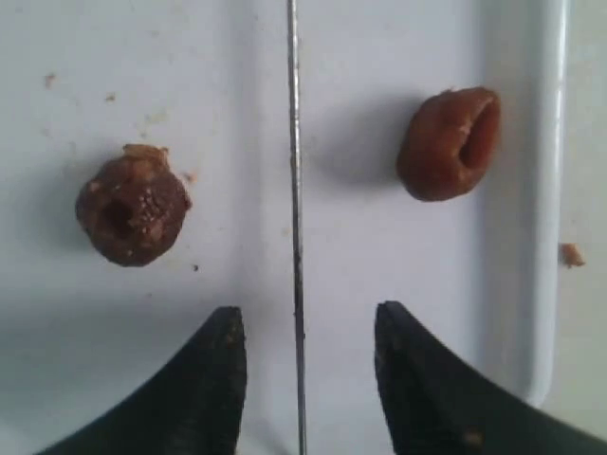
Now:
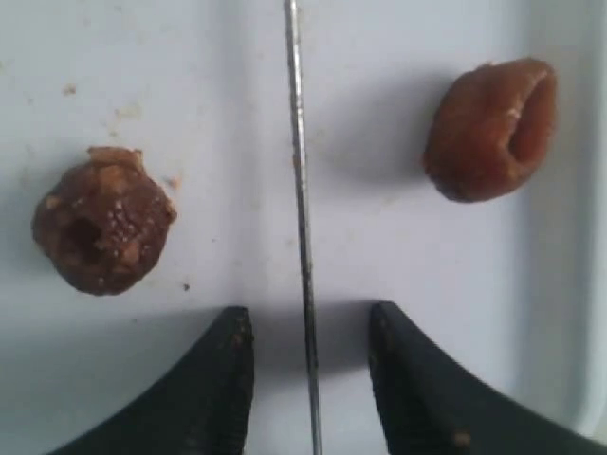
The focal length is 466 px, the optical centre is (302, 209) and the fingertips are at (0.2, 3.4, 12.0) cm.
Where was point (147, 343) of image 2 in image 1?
[161, 315]
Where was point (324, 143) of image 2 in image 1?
[316, 149]
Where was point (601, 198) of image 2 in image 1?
[541, 202]
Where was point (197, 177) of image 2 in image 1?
[210, 174]
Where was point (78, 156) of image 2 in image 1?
[113, 153]
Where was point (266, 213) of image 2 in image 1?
[266, 207]
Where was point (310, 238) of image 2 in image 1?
[302, 227]
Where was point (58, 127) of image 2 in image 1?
[98, 127]
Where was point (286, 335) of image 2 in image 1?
[279, 312]
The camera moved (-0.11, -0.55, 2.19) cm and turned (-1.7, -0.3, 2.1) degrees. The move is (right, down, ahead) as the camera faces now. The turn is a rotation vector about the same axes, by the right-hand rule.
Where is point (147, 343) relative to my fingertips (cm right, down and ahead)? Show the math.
Match in image 1: (161, 315)
Lens distortion: small
Without the rotation = (161, 315) rotated by (1.7, 0.3, -2.1) degrees = (168, 305)
Shift in y = 305 - 343 = -38 px
Pixels from centre = 305 - 209 = 96 px
Depth = (focal length * move down - pixels from centre * move ahead) / shift = (466 * (-0.55) - 96 * 2.19) / (-38) = (-256.3 - 210.24) / (-38) = -466.54 / (-38) = 12.3 cm
Right of the camera = (x - centre x) * depth / focal length = (147 - 302) * 12.3 / 466 = -4.1 cm
Down from the camera = (y - centre y) * depth / focal length = (343 - 209) * 12.3 / 466 = 3.5 cm
Offset = (right, down, depth) - fingertips = (-4.1, 3.5, 12.3) - (0.2, 3.4, 12.0) = (-4.3, 0.1, 0.3) cm
Between the fingers? maybe
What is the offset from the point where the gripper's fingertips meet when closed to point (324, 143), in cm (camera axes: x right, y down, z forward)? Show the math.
Match in image 1: (316, 149)
Lens distortion: small
Without the rotation = (316, 149) rotated by (1.7, 0.3, -2.1) degrees = (316, 134)
Shift in y = 134 - 143 = -9 px, too small to triangulate
Estimated depth: about 10.6 cm
Right of the camera = (x - centre x) * depth / focal length = (324 - 302) * 10.6 / 466 = 0.5 cm
Down from the camera = (y - centre y) * depth / focal length = (143 - 209) * 10.6 / 466 = -1.5 cm
Offset = (right, down, depth) - fingertips = (0.5, -1.5, 10.6) - (0.2, 3.4, 12.0) = (0.3, -4.9, -1.4) cm
Between the fingers? no
